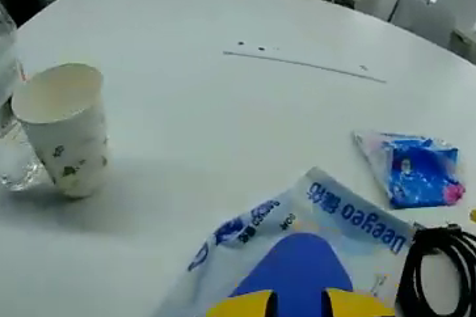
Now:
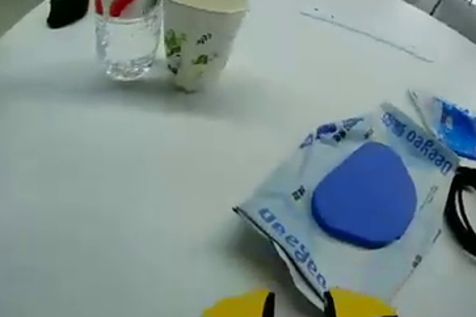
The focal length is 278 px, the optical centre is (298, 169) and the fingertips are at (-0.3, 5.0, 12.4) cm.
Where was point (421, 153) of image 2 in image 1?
[363, 232]
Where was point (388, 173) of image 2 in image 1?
[314, 276]
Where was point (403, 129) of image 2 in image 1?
[336, 203]
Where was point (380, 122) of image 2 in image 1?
[306, 200]
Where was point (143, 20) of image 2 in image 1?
[7, 132]
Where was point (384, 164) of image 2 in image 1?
[310, 260]
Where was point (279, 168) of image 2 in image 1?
[164, 303]
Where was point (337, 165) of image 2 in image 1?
[245, 277]
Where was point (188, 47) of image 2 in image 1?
[49, 161]
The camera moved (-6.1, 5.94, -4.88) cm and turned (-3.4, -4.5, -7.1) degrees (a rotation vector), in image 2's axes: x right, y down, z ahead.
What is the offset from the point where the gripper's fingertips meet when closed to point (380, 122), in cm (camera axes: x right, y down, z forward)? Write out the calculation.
Match in image 1: (306, 200)
Lens distortion: small
With the camera's turn undone = (306, 200) rotated by (3.4, 4.5, 7.1) degrees = (325, 186)
Shift in y = 186 - 122 = 64 px
Pixels from centre = 186 - 169 = 17 px
Depth = (focal length * move down - pixels from centre * move ahead) / shift = (278 * 5.94 - 17 * (-4.88)) / 64 = (1651.32 - (-82.96)) / 64 = 1734.28 / 64 = 27.1 cm
Right of the camera ~ 8.3 cm
Down from the camera ~ -4.8 cm
From the fingertips = (right, down, depth) - fingertips = (8.3, -4.8, 27.1) - (-0.3, 5.0, 12.4) = (8.6, -9.8, 14.7) cm
Between the fingers? no
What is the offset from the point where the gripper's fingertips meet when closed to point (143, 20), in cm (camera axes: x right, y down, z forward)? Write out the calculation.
Match in image 1: (7, 132)
Lens distortion: too large to triangulate
Depth ~ 16.4 cm
Right of the camera ~ -11.8 cm
Down from the camera ~ -11.4 cm
From the fingertips = (right, down, depth) - fingertips = (-11.8, -11.4, 16.4) - (-0.3, 5.0, 12.4) = (-11.5, -16.4, 4.0) cm
Between the fingers? no
